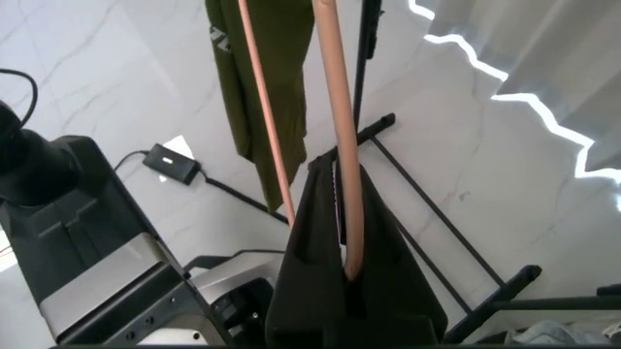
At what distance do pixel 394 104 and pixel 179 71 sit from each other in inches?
38.27

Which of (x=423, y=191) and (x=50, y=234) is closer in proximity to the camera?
(x=50, y=234)

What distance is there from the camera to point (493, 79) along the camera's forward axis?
131.2 cm

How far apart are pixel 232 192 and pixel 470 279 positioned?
2.896ft

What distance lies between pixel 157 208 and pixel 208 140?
0.33 metres

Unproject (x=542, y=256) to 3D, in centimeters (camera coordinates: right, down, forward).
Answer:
(78.3, 27.0, 103.5)

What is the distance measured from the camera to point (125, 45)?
1.50 meters

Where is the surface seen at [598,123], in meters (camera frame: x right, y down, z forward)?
(1.011, -0.181, 1.079)

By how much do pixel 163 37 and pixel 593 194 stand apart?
1909 millimetres

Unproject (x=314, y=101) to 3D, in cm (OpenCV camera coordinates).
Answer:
(2.8, -31.8, 135.1)

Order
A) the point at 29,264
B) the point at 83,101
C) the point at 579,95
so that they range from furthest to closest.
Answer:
1. the point at 83,101
2. the point at 579,95
3. the point at 29,264

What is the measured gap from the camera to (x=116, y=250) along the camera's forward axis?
0.41m

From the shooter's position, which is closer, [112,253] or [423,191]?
[112,253]

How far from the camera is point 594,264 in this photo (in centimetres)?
101.3

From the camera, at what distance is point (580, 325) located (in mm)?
568

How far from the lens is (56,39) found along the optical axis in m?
1.53

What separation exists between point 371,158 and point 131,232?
37.29 inches

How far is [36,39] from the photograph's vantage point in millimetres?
1530

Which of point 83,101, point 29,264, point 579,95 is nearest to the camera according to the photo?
point 29,264

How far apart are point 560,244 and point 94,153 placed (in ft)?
4.37

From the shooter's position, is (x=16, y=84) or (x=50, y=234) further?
(x=16, y=84)

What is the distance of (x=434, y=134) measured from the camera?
1.24 meters

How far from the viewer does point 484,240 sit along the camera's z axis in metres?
1.07
